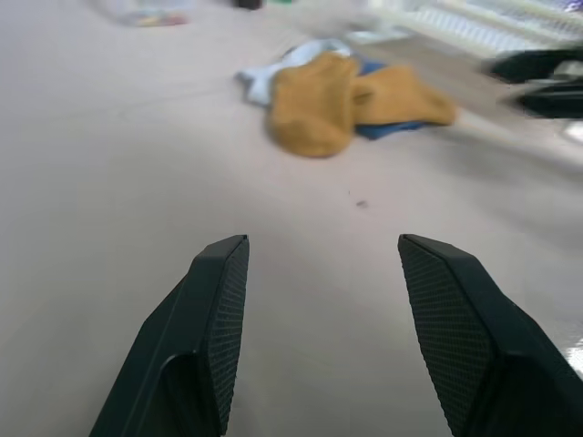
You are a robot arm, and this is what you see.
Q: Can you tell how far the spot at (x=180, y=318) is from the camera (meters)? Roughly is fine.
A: Maybe 0.06 meters.
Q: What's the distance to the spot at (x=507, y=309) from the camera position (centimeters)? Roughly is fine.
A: 6 centimeters.
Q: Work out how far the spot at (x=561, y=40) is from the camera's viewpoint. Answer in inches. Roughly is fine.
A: Around 14 inches.
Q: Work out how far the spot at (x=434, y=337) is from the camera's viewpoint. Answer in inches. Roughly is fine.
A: Somewhere near 3 inches.
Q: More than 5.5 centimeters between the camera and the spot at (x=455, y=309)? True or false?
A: true
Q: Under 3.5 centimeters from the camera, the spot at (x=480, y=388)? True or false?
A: false
